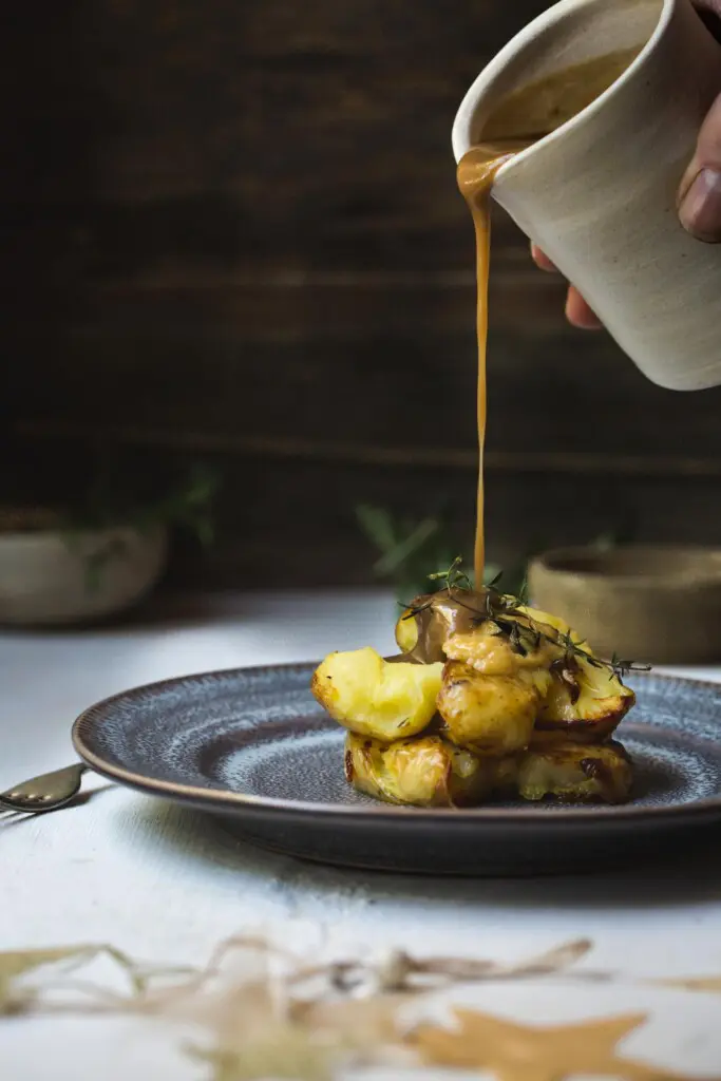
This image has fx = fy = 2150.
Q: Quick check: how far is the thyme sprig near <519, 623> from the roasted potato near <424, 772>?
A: 70 mm.
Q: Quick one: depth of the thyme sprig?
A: 673 mm.
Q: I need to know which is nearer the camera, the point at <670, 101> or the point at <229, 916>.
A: The point at <229, 916>.
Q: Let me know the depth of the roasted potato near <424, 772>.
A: 626 mm.
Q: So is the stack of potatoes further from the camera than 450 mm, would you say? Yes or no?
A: Yes.
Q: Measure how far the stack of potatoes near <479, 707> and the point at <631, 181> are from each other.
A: 182 mm.
